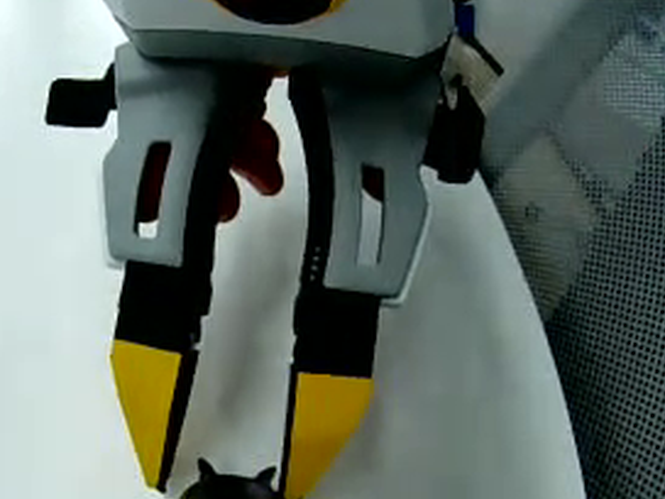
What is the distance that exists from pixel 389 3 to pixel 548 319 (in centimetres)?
23.3

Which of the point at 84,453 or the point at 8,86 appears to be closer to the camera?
the point at 84,453

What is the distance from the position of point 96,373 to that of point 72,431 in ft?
0.087

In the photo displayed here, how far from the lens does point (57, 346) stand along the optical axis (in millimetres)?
187

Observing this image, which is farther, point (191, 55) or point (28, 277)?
point (28, 277)

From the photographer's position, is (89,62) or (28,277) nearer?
(28,277)

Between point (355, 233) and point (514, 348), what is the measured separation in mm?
132

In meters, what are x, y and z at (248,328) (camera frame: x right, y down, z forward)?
(-0.035, 0.032, 0.209)

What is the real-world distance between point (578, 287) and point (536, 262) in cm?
3.9

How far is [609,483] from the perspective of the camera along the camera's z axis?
0.202m

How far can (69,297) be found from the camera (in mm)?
205

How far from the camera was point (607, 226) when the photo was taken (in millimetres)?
264

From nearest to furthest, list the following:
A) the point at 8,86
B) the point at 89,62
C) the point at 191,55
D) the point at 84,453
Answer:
the point at 191,55
the point at 84,453
the point at 8,86
the point at 89,62

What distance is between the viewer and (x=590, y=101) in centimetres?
30.2

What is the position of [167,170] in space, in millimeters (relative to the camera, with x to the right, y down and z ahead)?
(-43, -23, 136)

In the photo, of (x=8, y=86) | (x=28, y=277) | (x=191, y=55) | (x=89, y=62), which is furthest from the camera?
(x=89, y=62)

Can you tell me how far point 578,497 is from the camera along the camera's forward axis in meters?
0.183

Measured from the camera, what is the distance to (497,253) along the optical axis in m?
0.278

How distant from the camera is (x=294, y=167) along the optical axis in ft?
0.970

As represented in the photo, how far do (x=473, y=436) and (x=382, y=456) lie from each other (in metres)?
0.041

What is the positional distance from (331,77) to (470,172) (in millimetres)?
59

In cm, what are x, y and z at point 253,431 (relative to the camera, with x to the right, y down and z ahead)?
(-2.8, 6.5, 17.7)

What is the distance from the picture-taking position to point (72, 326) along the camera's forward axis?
0.195 m
